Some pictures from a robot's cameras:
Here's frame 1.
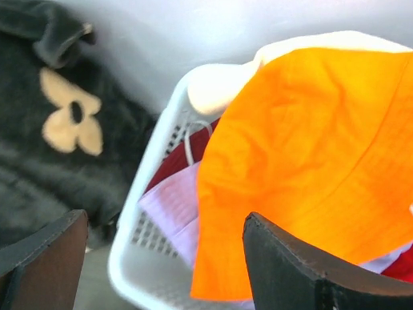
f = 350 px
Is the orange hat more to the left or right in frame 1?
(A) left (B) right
B
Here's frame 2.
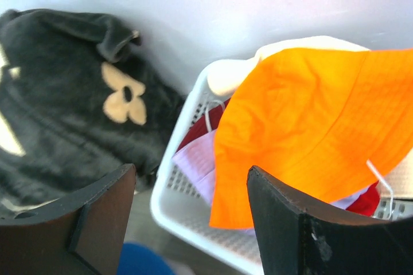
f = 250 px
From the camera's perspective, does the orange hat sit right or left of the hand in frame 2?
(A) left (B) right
B
